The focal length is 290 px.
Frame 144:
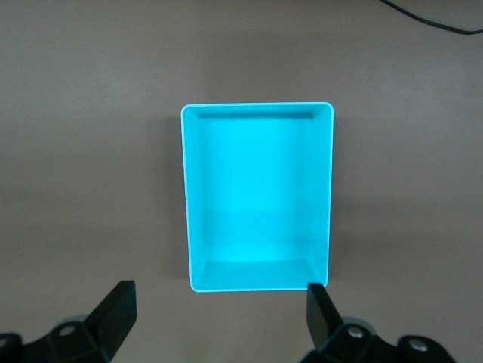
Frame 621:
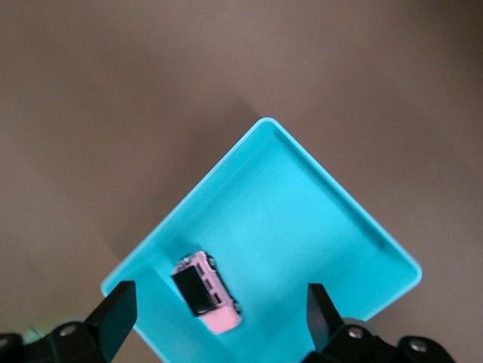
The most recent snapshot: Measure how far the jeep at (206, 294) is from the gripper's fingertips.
10.3 inches, roughly.
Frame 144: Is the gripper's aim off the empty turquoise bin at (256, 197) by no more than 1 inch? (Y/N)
N
